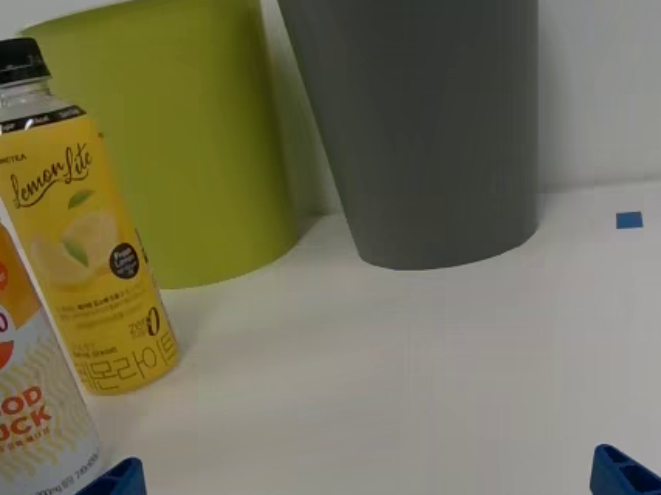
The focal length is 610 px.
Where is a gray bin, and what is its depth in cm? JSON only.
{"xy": [418, 78], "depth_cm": 40.0}
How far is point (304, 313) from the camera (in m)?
0.438
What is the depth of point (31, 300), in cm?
26.8
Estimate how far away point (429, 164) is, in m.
0.428
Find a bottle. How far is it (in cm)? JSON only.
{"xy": [58, 184], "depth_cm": 32.5}
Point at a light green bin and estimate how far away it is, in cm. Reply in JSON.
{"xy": [186, 115], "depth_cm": 47.4}
